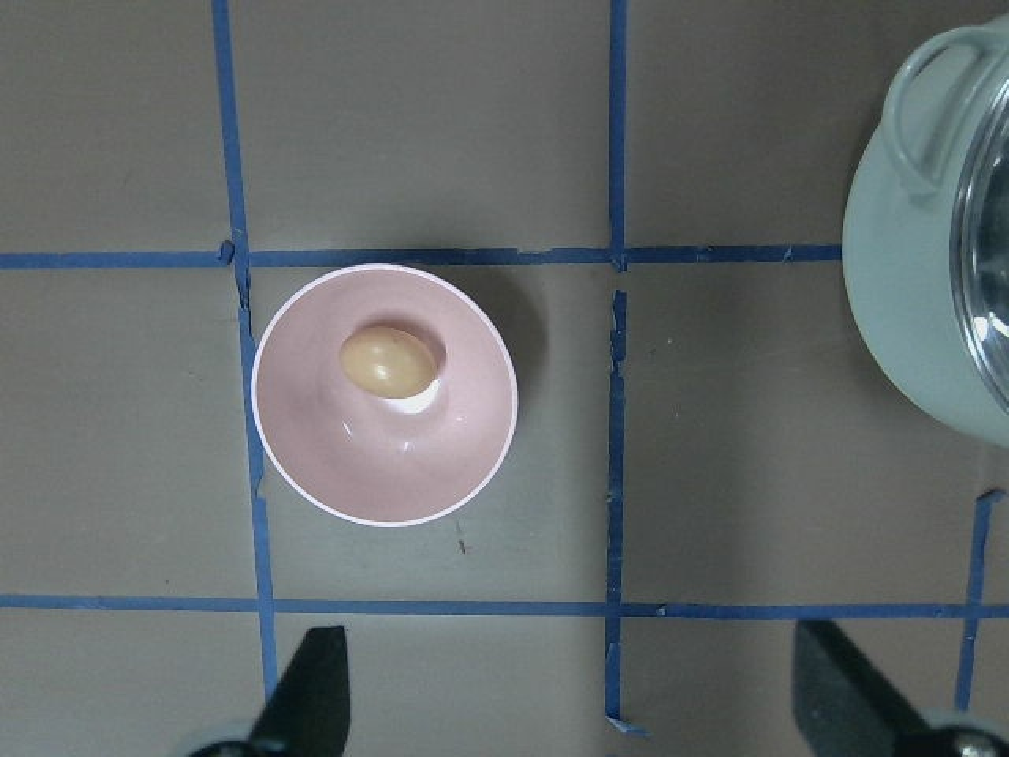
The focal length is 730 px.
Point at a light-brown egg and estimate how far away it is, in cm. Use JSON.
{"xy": [387, 361], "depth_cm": 44.1}
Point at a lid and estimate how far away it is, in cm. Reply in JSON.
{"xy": [979, 245], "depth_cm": 32.3}
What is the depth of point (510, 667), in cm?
50.9
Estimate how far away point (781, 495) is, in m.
0.480
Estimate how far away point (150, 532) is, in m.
0.502
